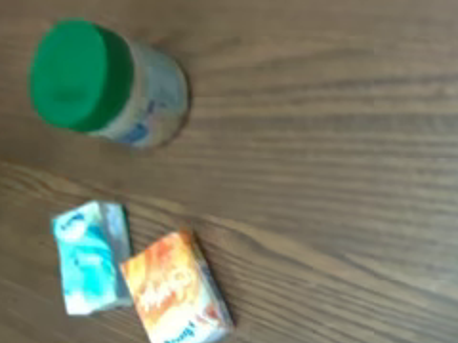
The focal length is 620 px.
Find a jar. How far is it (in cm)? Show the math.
Location: (109, 86)
Opposite edges: (35, 59), (182, 118)
Apparent size = sqrt((182 - 35)^2 + (118 - 59)^2) = 158 px
Physical size: about 9.8 cm
Distance = focal length * physical size / apparent size = 620 * 9.8 / 158 = 38.5 cm
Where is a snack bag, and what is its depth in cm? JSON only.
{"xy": [178, 298], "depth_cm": 39.5}
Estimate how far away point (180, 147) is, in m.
0.432
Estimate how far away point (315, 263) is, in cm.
37.8
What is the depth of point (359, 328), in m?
0.363
